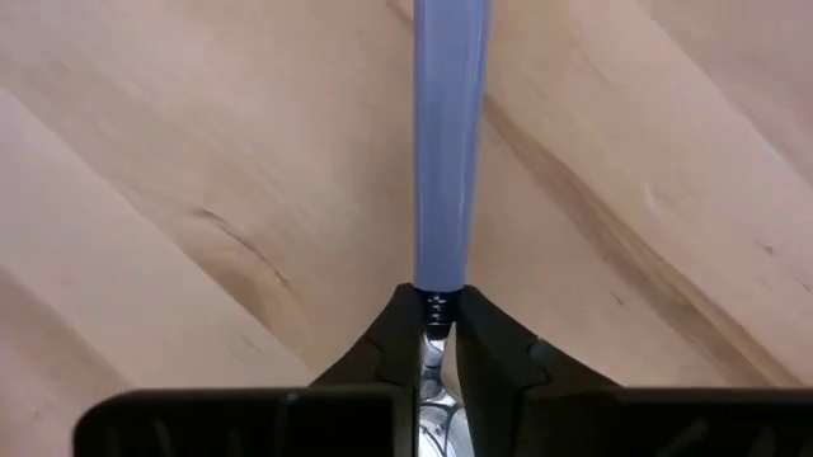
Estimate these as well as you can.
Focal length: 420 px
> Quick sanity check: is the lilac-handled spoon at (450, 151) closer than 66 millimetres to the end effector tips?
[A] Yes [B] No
A
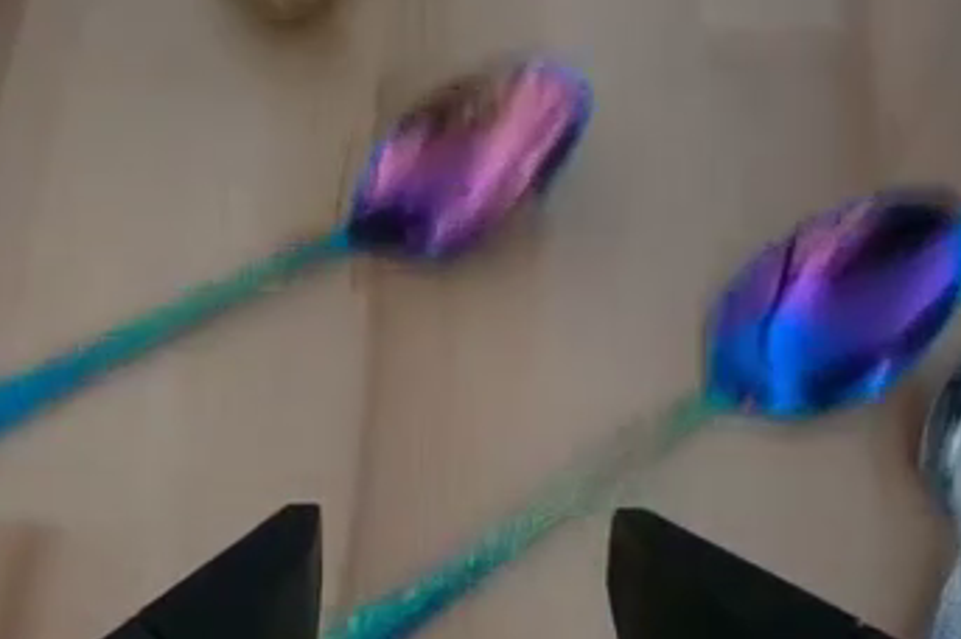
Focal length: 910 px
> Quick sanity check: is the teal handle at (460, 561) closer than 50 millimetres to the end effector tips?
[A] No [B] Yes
A
